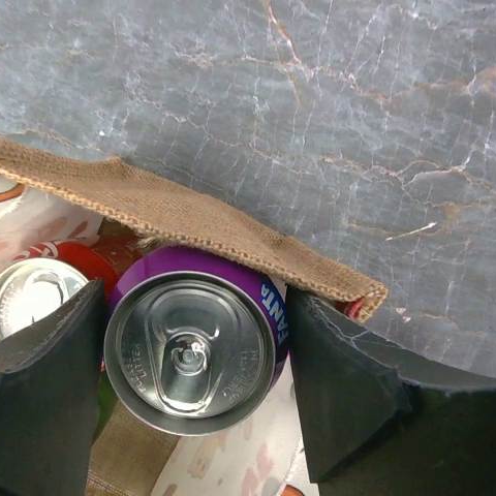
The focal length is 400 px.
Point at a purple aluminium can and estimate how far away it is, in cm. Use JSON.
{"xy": [197, 346], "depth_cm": 12.5}
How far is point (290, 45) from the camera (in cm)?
25.9
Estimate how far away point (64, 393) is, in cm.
9.3
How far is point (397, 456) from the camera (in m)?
0.07
